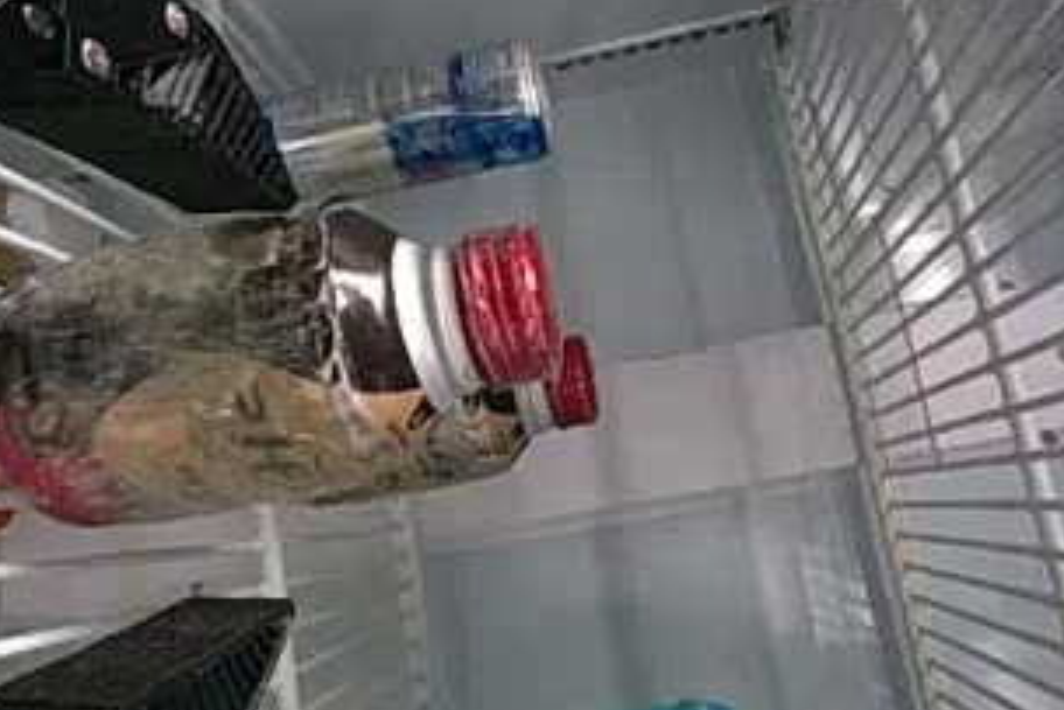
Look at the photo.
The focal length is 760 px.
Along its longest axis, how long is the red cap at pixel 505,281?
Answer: Approximately 0.035 m.
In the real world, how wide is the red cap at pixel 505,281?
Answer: Approximately 0.020 m.
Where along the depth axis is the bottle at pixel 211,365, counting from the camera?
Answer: Approximately 0.158 m.
